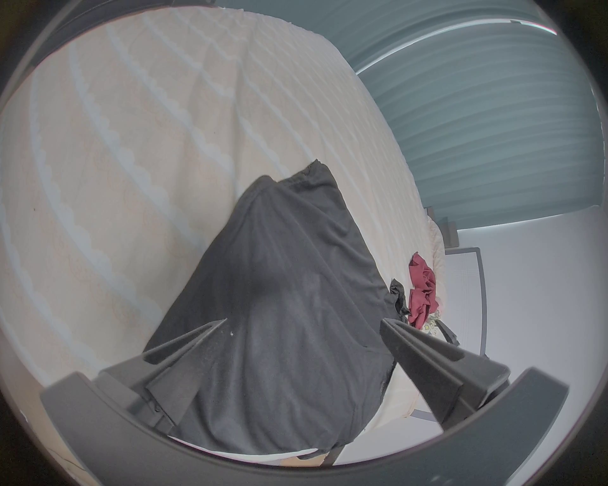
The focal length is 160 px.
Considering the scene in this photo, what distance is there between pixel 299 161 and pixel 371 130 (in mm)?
500

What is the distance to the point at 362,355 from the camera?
291mm

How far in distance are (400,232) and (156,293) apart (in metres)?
0.665

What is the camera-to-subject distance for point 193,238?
0.135 meters

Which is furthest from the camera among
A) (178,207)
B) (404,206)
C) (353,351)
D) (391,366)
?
(404,206)

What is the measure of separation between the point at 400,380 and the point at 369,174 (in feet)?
2.622

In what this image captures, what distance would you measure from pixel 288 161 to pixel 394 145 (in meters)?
0.888

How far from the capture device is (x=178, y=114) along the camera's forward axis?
0.125 meters

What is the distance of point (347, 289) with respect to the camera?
275mm

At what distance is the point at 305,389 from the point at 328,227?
0.816ft

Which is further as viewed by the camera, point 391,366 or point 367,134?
point 367,134

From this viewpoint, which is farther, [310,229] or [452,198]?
[452,198]

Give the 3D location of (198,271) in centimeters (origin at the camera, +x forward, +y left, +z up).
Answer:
(13.4, 9.6, -2.6)

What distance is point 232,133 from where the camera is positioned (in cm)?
16.6

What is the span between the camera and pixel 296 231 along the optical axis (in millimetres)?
212

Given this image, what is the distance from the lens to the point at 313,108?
0.961ft

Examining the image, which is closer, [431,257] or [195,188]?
[195,188]

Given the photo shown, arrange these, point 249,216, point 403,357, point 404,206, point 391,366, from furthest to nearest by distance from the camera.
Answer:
point 404,206 > point 391,366 > point 249,216 > point 403,357

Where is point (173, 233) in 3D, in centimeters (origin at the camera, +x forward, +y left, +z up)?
(12.4, 11.7, 0.9)

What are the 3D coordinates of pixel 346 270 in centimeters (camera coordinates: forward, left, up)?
(27.6, -7.5, -4.8)

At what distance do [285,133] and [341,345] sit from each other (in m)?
0.363

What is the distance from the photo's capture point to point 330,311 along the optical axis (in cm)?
24.0

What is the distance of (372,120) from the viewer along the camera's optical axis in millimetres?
582
